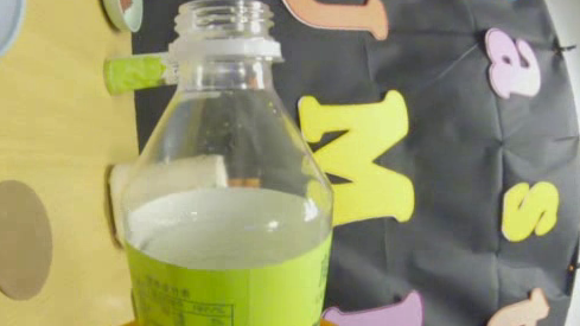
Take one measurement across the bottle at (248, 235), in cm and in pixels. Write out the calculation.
True span ≈ 5.6 cm
Edges: (122, 235), (330, 235)
Apparent span = 330 − 122 = 208 px
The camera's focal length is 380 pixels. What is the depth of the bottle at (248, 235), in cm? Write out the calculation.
Depth = focal length × true span ÷ apparent span = 380 × 5.6 ÷ 208 = 10.2 cm
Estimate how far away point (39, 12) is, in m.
0.36
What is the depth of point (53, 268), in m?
0.37
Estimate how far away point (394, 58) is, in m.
0.85
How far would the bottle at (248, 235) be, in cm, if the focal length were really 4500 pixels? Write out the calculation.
Depth = focal length × true span ÷ apparent span = 4500 × 5.6 ÷ 208 = 121.2 cm
